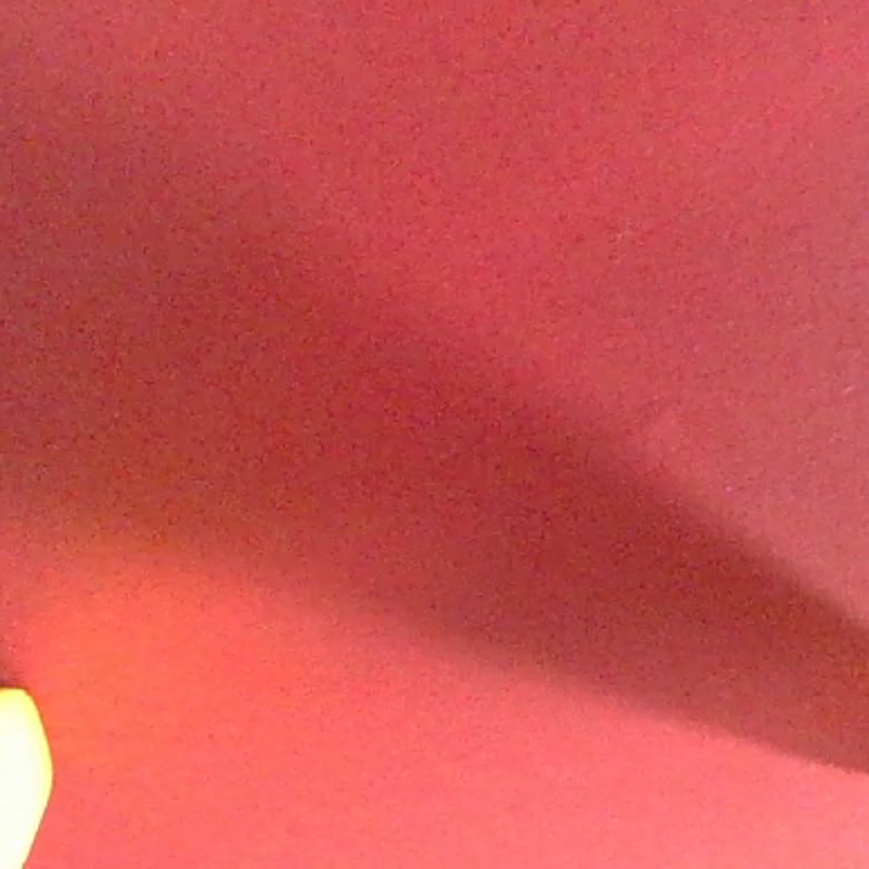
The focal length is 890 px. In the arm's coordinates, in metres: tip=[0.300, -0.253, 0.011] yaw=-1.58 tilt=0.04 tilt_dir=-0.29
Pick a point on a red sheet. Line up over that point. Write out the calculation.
Red sheet: pixel (492, 275)
Where the gripper would land: (484, 738)
Gap right in the picture ≈ 0.001 m
Gap up in the picture ≈ 0.051 m
Picture right, in the arm's axes = (cos(yaw), sin(yaw)) = (cos(-1.58), sin(-1.58)) = (-0.009, -1.000)
Picture up, in the arm's axes = (-sin(yaw), cos(yaw)) = (1.000, -0.009)
Move = gap right * picture right + gap up * picture up = 0.001 * (-0.009, -1.000) + 0.051 * (1.000, -0.009) = (0.051, -0.001) m
Target = tip + move = (0.300, -0.253) + (0.051, -0.001) = (0.351, -0.254) m
Length of the move = sqrt(0.051^2 + (-0.001)^2) = 0.051 m
Lined up before moving (within 0.02 m)? 0.051 >= 0.02, so no
